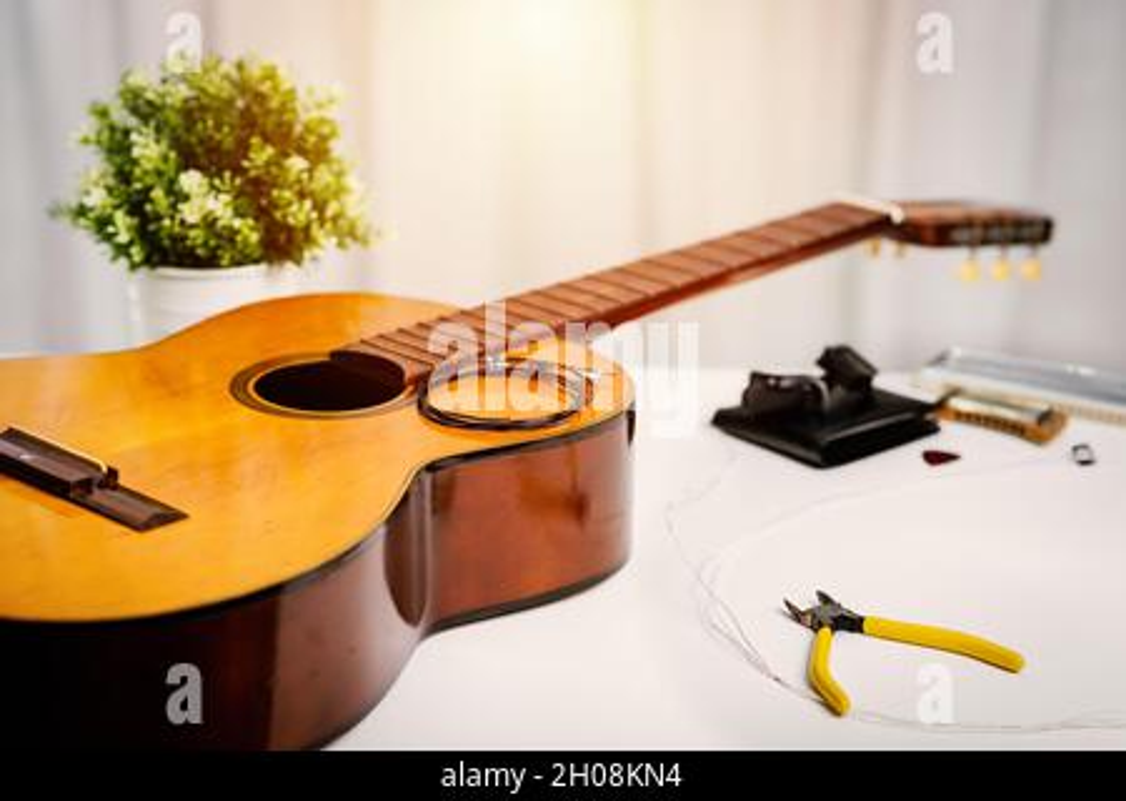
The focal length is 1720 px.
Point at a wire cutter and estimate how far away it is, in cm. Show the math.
Position in the image: (884, 632)
Edges: (794, 619), (1022, 657)
Span in pixels = sqrt((1022 - 794)^2 + (657 - 619)^2) = 231 px
True span: about 12.1 cm
Distance = focal length * true span / span in pixels = 1720 * 12.1 / 231 = 90.1 cm
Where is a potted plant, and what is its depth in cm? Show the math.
Position in the image: (213, 186)
Edges: (73, 224), (336, 148)
Span in pixels = sqrt((336 - 73)^2 + (224 - 148)^2) = 274 px
True span: about 17.9 cm
Distance = focal length * true span / span in pixels = 1720 * 17.9 / 274 = 112.4 cm
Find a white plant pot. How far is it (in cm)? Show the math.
Position in the image: (203, 294)
Edges: (131, 309), (314, 271)
Span in pixels = sqrt((314 - 131)^2 + (309 - 271)^2) = 187 px
True span: about 12.2 cm
Distance = focal length * true span / span in pixels = 1720 * 12.2 / 187 = 112.2 cm
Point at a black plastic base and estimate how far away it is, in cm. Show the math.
Position in the image: (834, 434)
Edges: (716, 426), (937, 424)
Span in pixels = sqrt((937 - 716)^2 + (426 - 424)^2) = 221 px
True span: about 14.1 cm
Distance = focal length * true span / span in pixels = 1720 * 14.1 / 221 = 109.7 cm
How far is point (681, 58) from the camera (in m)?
1.338
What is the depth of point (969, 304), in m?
1.377
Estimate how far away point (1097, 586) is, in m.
0.961
